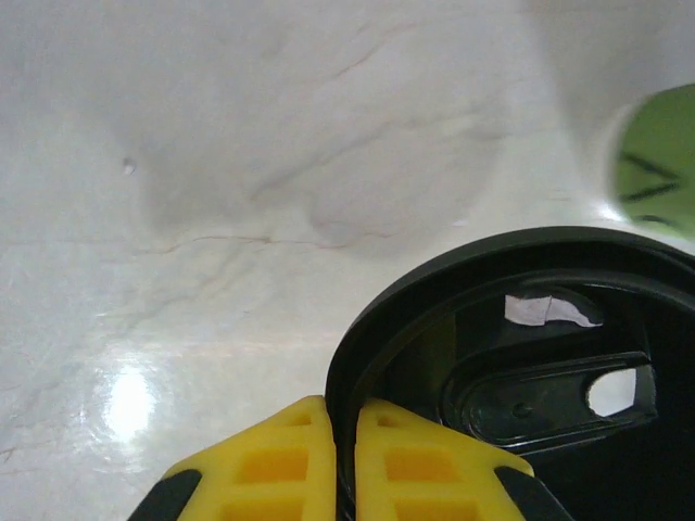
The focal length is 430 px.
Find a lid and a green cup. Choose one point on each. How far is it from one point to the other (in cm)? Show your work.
Lid: pixel (521, 369), depth: about 10.1 cm
Green cup: pixel (657, 163), depth: about 17.6 cm
Difference across the image: about 11.1 cm
Depth difference = 17.6 - 10.1 = 7.5 cm
Straight-line distance = sqrt(difference across the image^2 + depth difference^2) = sqrt(11.1^2 + 7.5^2) = 13.4 cm
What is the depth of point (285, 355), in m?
0.180
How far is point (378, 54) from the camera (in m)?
0.166
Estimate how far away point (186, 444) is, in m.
0.174
